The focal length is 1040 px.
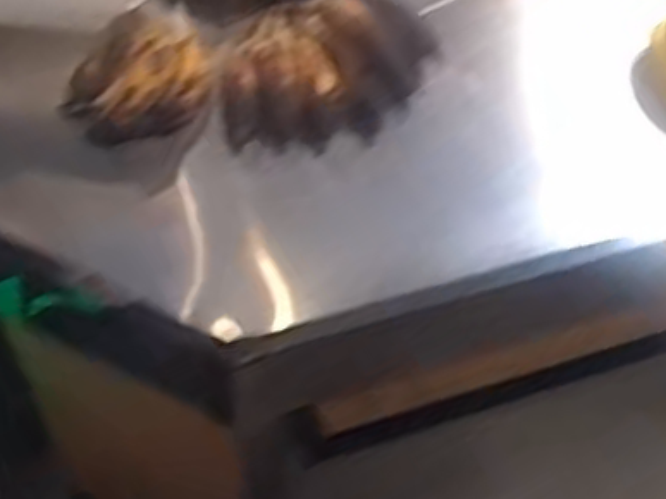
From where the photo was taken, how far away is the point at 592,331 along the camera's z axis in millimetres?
1032

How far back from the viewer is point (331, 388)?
0.965 metres

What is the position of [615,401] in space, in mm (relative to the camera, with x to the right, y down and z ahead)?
(445, 240, 1627)

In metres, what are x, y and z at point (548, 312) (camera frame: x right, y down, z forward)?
(0.199, 0.058, 0.957)

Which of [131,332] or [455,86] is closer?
[131,332]

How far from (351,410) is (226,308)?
7.21 inches

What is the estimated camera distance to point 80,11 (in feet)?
3.190

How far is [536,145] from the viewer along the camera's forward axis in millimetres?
1005

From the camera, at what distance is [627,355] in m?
1.081

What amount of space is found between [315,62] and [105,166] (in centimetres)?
21.7

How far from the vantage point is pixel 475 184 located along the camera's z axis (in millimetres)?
958

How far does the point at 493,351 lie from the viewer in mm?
1020

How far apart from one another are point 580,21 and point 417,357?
0.415 metres

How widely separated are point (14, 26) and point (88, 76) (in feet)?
0.267

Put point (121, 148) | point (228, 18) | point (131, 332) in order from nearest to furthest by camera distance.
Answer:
1. point (131, 332)
2. point (121, 148)
3. point (228, 18)

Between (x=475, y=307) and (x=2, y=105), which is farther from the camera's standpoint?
(x=2, y=105)

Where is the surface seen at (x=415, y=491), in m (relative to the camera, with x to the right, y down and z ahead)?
(0.123, 0.356, 1.552)

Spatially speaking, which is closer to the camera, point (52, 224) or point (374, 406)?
point (52, 224)

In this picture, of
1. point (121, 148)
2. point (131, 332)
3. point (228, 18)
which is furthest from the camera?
point (228, 18)

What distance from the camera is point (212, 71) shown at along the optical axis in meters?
0.985

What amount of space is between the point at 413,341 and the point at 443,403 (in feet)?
0.477

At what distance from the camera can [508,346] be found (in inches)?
40.01

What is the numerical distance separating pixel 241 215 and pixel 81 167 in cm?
15.7
